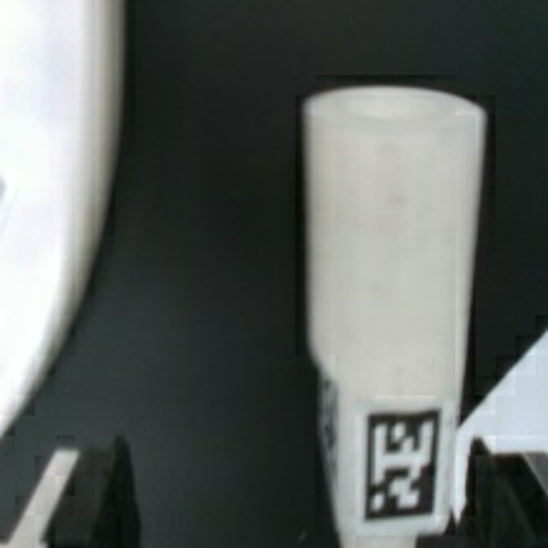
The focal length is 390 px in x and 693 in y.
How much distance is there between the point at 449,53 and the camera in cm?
13.1

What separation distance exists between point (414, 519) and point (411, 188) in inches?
2.23

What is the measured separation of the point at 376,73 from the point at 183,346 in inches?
3.31

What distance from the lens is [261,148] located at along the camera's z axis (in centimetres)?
13.2

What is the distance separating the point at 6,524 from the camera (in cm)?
14.5

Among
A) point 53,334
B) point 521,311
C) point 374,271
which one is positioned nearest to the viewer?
point 374,271

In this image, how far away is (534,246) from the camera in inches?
5.51

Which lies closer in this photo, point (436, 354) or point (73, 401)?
point (436, 354)

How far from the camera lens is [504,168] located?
0.447 ft

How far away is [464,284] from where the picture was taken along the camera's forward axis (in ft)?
0.333

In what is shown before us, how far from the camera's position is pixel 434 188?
0.089m

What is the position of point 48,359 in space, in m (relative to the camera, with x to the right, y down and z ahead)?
(-0.073, 0.016, 0.130)

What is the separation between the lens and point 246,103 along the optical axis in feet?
0.427

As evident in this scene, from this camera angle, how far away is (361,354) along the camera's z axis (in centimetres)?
10.0

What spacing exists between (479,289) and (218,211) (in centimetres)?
9.3

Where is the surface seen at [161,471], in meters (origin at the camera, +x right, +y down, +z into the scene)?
(-0.041, 0.040, 0.144)

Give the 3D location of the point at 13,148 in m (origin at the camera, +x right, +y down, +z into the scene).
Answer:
(-0.082, -0.022, 0.126)

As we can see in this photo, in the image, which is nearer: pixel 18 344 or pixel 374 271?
pixel 374 271

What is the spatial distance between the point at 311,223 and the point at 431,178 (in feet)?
0.111

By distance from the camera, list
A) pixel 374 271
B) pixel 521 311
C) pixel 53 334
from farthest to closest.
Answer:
pixel 521 311 > pixel 53 334 > pixel 374 271

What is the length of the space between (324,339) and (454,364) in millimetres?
34
